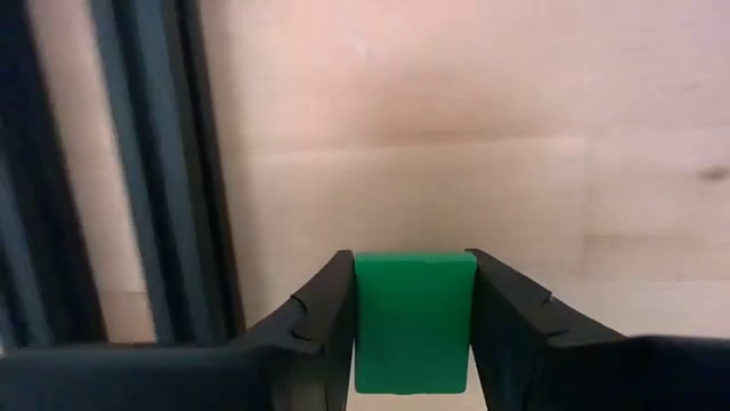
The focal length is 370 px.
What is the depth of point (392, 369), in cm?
9.2
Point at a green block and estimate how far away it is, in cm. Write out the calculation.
Pixel: (414, 285)
Endpoints: (358, 324), (469, 324)
Span in the image = 469 - 358 = 111 px
Real span ≈ 2.7 cm
Depth = focal length × real span / span in the image = 370 × 2.7 / 111 = 9.0 cm
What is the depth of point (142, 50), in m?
0.10
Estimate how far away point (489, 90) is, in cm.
10.7
